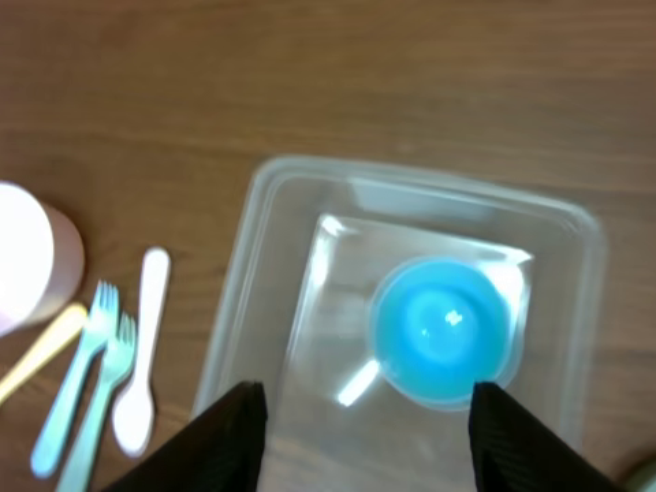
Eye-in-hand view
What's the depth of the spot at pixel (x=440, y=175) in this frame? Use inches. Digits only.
12.8

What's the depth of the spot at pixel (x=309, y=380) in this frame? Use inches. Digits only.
12.9

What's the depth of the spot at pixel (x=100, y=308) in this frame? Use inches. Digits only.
14.5

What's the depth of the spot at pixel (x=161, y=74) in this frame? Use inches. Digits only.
15.5

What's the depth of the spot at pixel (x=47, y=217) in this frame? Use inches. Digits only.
13.6

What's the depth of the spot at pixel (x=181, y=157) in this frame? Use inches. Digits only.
14.9

